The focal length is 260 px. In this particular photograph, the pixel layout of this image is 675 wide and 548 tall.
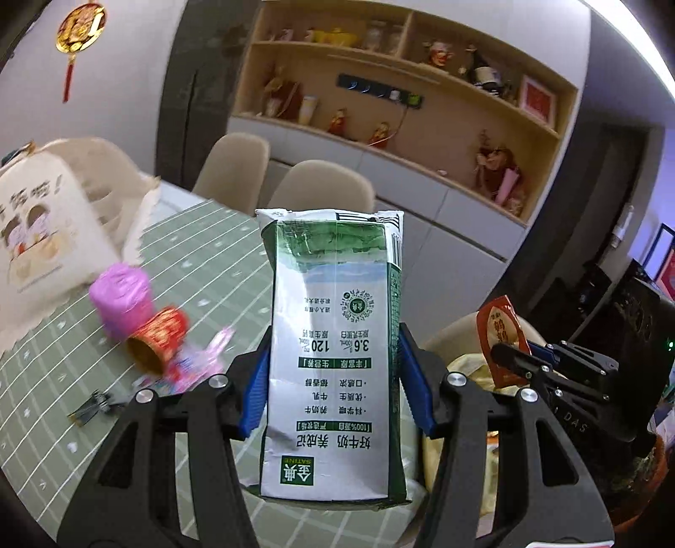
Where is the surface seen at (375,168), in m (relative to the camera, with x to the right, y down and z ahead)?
(0.183, -0.457, 1.103)

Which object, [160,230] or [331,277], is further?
[160,230]

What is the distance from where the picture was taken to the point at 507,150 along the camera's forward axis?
3.388 feet

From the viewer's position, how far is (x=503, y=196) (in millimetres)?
1048

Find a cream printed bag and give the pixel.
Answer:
[39,223]

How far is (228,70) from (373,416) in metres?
1.716

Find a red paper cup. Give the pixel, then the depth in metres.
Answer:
(162, 339), 0.254 metres

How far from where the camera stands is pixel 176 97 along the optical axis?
1.270 meters

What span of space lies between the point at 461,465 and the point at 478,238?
121.1cm

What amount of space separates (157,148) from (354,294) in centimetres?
224.1

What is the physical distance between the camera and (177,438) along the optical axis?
8.38 inches

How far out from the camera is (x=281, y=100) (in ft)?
4.227

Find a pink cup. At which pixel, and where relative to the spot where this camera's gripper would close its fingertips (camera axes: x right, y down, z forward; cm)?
[122, 297], offset (-26.3, 0.1, 11.0)

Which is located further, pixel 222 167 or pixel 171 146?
pixel 171 146

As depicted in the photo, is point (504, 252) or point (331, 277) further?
point (504, 252)

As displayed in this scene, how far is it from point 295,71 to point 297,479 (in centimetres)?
174.8

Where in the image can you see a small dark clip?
(93, 407)

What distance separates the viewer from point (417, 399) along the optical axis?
3.09 inches

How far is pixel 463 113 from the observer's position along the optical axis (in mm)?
1046

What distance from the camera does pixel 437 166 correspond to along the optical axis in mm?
1228

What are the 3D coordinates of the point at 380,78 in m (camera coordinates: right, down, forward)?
(0.246, -1.030, 1.107)
